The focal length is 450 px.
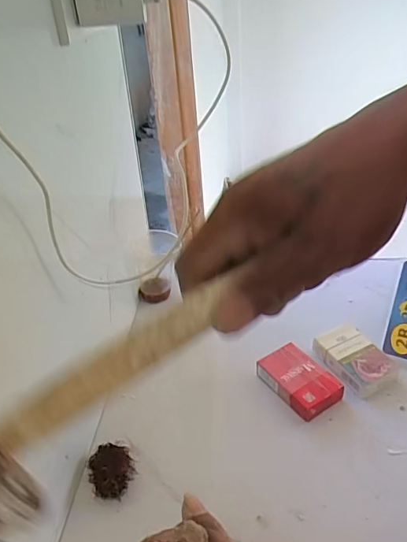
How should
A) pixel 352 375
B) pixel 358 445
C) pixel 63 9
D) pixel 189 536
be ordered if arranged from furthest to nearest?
pixel 352 375 > pixel 358 445 > pixel 63 9 > pixel 189 536

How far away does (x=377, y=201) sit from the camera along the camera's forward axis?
200 millimetres

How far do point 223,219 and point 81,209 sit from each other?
436 mm

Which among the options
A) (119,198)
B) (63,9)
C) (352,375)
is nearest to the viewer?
(63,9)

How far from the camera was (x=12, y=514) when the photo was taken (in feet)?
0.590

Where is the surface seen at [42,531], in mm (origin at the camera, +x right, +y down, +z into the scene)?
(-140, 225, 393)

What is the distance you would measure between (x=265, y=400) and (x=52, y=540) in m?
0.252

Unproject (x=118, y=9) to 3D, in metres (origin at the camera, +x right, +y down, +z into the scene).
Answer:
(-0.076, -0.233, 0.397)

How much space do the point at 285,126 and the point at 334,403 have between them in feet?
3.204

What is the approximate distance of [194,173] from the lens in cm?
147.7

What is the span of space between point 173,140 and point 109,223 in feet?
2.902

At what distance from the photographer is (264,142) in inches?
52.50

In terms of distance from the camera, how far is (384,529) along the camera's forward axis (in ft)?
1.279

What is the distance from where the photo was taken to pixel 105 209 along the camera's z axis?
2.065 feet

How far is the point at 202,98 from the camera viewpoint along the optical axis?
116.1 cm

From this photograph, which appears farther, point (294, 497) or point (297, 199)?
point (294, 497)

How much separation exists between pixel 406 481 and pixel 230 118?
972mm

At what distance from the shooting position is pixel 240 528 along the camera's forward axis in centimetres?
40.0

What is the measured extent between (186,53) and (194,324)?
3.840 ft

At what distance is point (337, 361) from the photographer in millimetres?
524

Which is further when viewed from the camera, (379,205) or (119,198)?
(119,198)

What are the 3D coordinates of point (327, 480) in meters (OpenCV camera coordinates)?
(0.119, 0.202, 0.429)

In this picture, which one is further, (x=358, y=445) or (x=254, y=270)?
(x=358, y=445)
